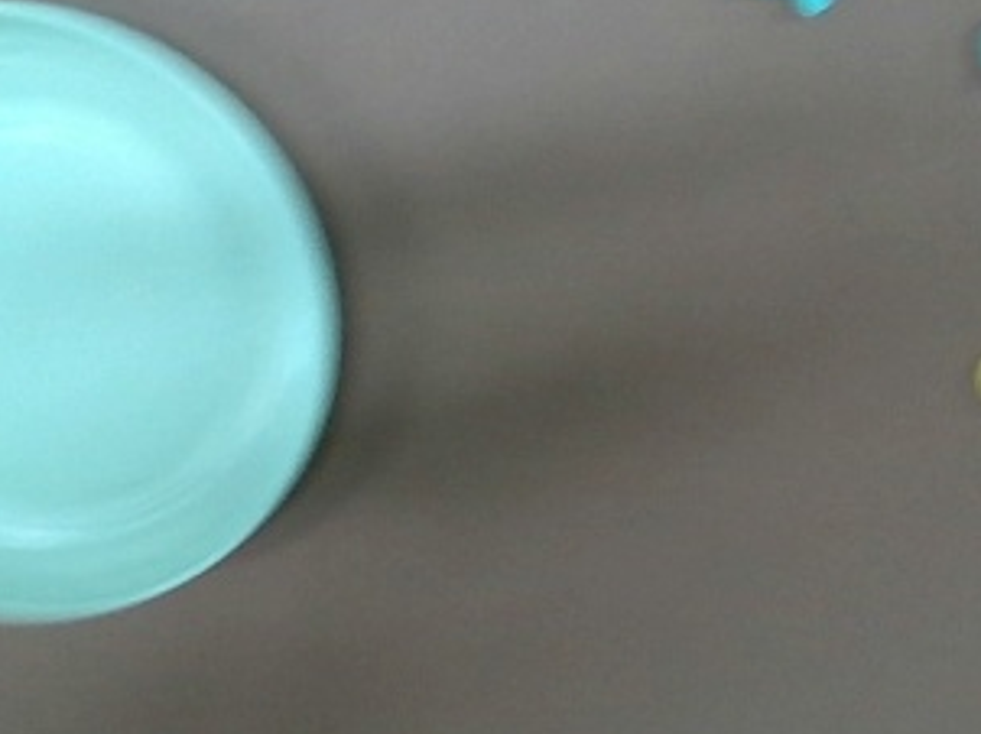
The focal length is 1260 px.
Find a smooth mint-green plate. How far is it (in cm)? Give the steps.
Pixel: (4, 313)
Endpoints: (4, 1), (4, 618)
Size in pixels = 618 − 1 = 617 px
True size ≈ 19.8 cm
Depth = focal length × true size / size in pixels = 1260 × 19.8 / 617 = 40.4 cm
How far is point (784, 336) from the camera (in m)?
0.427
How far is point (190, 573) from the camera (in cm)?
41.0
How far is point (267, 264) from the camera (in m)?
0.400
